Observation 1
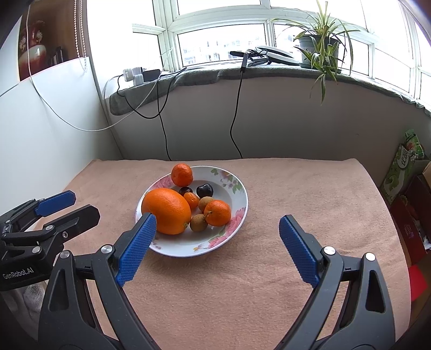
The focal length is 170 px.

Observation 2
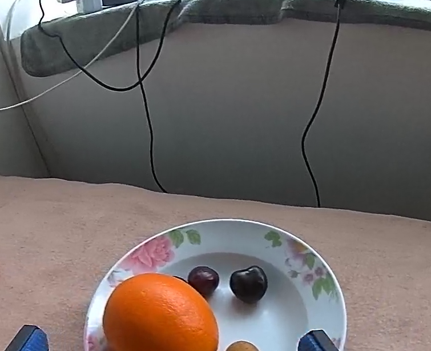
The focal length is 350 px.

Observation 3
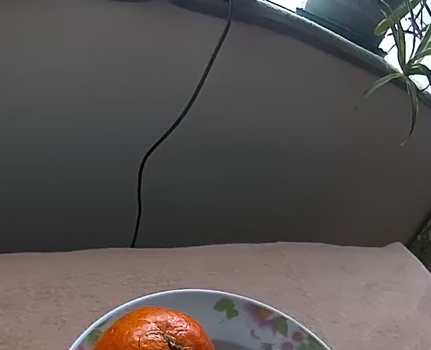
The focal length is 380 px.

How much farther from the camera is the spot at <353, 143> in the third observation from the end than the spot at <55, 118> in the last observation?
3.5in
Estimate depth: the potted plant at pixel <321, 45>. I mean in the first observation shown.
9.7in
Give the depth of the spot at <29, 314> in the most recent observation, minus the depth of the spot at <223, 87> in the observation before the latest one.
-10.2in
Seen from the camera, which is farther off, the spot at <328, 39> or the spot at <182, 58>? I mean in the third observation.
the spot at <328, 39>
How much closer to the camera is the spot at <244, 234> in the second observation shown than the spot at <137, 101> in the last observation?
2.8in
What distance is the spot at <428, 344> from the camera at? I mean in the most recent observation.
12.2in
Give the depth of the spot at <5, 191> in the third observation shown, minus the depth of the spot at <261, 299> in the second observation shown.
3.2in
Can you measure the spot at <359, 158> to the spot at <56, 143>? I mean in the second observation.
20.0in
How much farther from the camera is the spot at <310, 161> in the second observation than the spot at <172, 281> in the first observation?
11.6in
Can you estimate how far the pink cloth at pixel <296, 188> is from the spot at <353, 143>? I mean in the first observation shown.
14.5in
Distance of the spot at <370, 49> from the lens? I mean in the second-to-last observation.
14.6in
